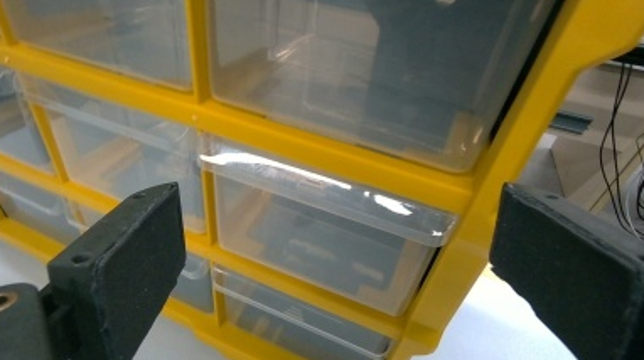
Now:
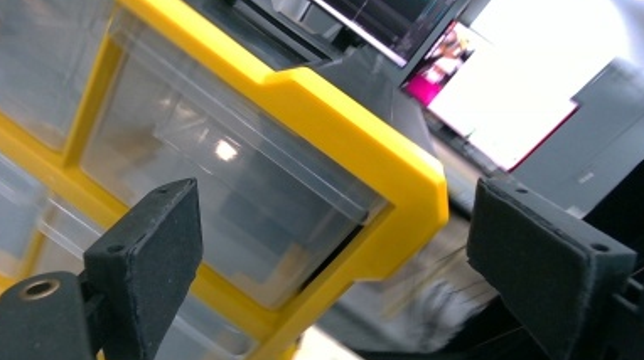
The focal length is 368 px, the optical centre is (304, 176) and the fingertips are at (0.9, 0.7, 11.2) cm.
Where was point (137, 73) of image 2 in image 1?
out of view
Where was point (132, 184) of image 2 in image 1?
[270, 102]
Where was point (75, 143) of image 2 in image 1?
[199, 78]
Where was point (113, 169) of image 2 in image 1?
[246, 91]
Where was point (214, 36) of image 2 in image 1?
out of view
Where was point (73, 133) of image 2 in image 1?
[194, 69]
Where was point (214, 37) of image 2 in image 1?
out of view
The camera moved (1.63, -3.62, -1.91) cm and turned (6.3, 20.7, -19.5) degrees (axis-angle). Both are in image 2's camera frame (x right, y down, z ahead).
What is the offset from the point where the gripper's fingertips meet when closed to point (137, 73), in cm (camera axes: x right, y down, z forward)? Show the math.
Match in image 1: out of view, so can't triangulate
Estimated depth ≈ 14.3 cm
Right of the camera = (x - centre x) * depth / focal length = (137 - 304) * 14.3 / 368 = -6.5 cm
Down from the camera = (y - centre y) * depth / focal length = (73 - 176) * 14.3 / 368 = -4.0 cm
Offset = (right, down, depth) - fingertips = (-6.5, -4.0, 14.3) - (0.9, 0.7, 11.2) = (-7.4, -4.7, 3.1) cm
Would the fingertips close on that exact spot? no
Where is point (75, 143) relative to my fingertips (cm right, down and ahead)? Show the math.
Match in image 1: (199, 78)
Lens distortion: small
Without the rotation = (199, 78) rotated by (-6.3, -20.7, 19.5) degrees = (81, 49)
Disparity in y = 49 - 143 = -94 px
Pixels from centre = 49 - 176 = -127 px
Depth = (focal length * move down - pixels from centre * move ahead) / disparity = (368 * (-3.62) - (-127) * (-1.91)) / (-94) = (-1332.16 - 242.57) / (-94) = -1574.73 / (-94) = 16.8 cm
Right of the camera = (x - centre x) * depth / focal length = (75 - 304) * 16.8 / 368 = -10.5 cm
Down from the camera = (y - centre y) * depth / focal length = (143 - 176) * 16.8 / 368 = -1.5 cm
Offset = (right, down, depth) - fingertips = (-10.5, -1.5, 16.8) - (0.9, 0.7, 11.2) = (-11.4, -2.2, 5.6) cm
Would the fingertips close on that exact spot? no
